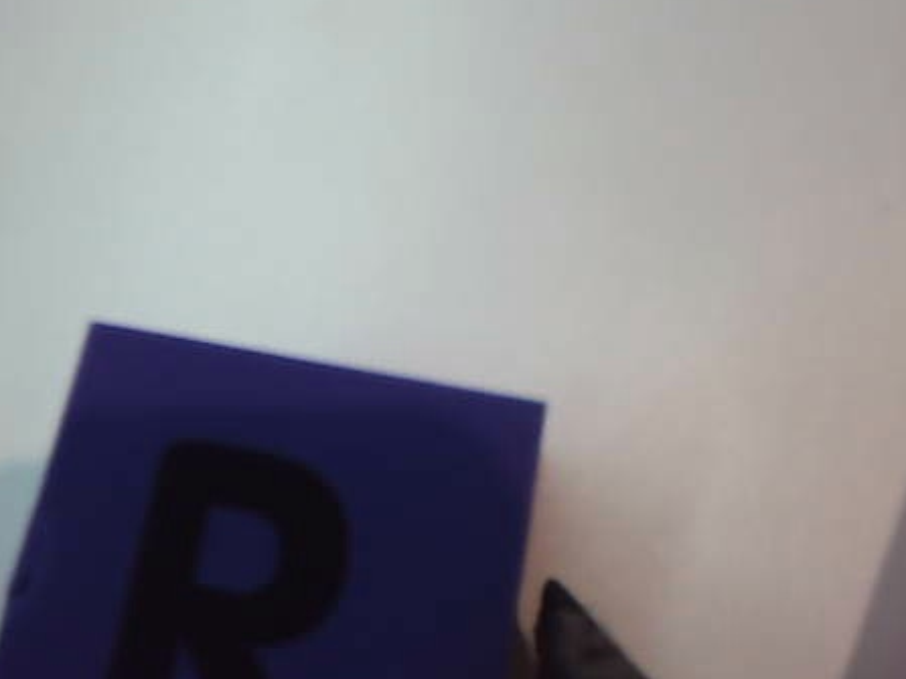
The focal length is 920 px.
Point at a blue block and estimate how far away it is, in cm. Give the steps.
Location: (276, 542)
Edge pixels: (32, 525), (514, 600)
Apparent size = √((514 - 32)² + (600 - 525)²) = 488 px
Physical size ≈ 4.9 cm
Distance from the camera = focal length · physical size / apparent size = 920 · 4.9 / 488 = 9.2 cm
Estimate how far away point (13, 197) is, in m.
0.17
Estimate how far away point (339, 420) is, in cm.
9.4
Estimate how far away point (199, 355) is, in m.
0.10
